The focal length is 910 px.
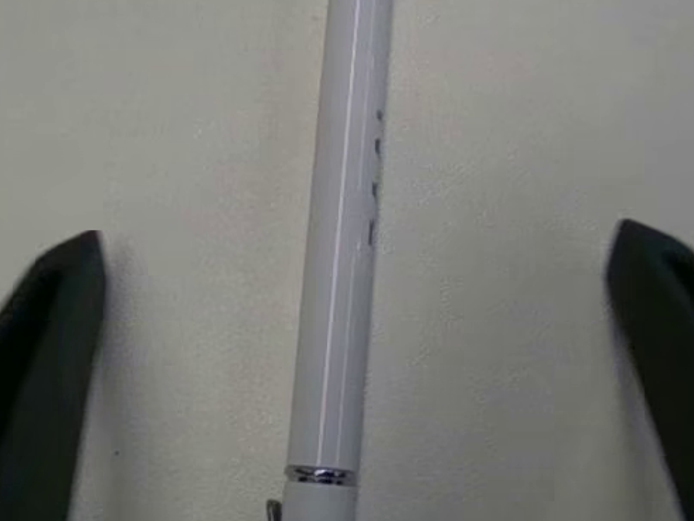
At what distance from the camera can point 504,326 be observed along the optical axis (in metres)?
0.128

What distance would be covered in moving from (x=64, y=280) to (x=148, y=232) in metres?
0.025

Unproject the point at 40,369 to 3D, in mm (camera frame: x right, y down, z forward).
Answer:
(-32, 11, 94)

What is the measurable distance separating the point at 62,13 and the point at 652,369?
99 millimetres

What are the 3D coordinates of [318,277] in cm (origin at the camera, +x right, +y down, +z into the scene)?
(-0.4, 0.2, 12.7)

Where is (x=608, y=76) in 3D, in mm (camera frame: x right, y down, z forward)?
(38, -27, 137)

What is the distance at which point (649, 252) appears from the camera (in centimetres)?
11.0

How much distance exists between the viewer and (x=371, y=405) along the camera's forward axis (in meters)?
0.125

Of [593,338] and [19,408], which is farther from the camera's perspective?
[593,338]

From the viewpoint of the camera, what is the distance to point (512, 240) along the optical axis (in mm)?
131

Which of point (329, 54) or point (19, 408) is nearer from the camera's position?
point (19, 408)

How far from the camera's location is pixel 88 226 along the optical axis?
13.0 centimetres

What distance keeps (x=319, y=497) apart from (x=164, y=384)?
0.026m

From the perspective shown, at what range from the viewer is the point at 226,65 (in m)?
0.137

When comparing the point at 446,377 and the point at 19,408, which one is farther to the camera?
the point at 446,377

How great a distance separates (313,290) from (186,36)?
4.4 centimetres

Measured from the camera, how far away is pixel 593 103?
136 mm

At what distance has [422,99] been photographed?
13.6 cm

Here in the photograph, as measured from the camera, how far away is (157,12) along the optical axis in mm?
139

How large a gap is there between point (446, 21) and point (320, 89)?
22 millimetres

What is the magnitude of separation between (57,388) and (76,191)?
0.042 metres
